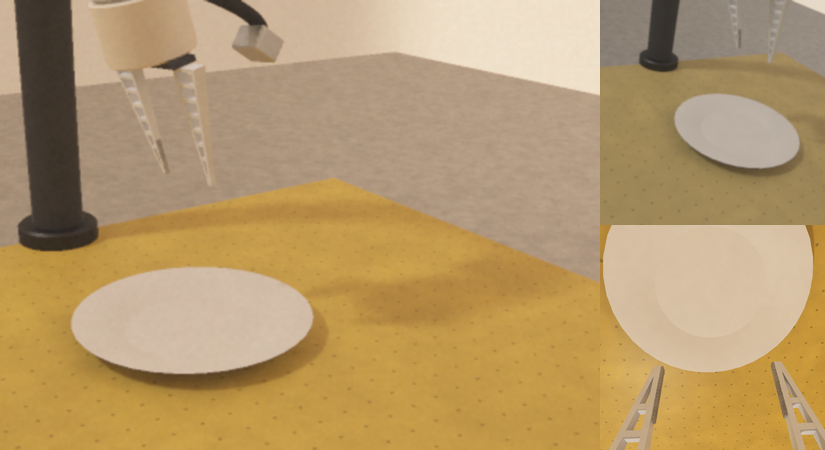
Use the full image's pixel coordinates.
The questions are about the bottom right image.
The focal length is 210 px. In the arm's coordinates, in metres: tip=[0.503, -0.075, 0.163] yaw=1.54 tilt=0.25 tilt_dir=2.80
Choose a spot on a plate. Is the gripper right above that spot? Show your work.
Plate: pixel (708, 289)
Spot straight below the gripper: (704, 288)
Error right in the image ≈ 0.003 m
Error up in the image ≈ -0.002 m
Image right, in the arm's axes = (cos(yaw), sin(yaw)) = (cos(1.54), sin(1.54)) = (0.031, 1.000)
Image up, in the arm's axes = (-sin(yaw), cos(yaw)) = (-1.000, 0.031)
Move = error right * image right + error up * image up = 0.003 * (0.031, 1.000) + (-0.002) * (-1.000, 0.031) = (0.002, 0.003) m
New position = tip + move = (0.503, -0.075) + (0.002, 0.003) = (0.505, -0.072) m
Distance to move = sqrt(0.002^2 + 0.003^2) = 0.004 m
Lined up (within 0.02 m)? 0.004 < 0.02, so yes
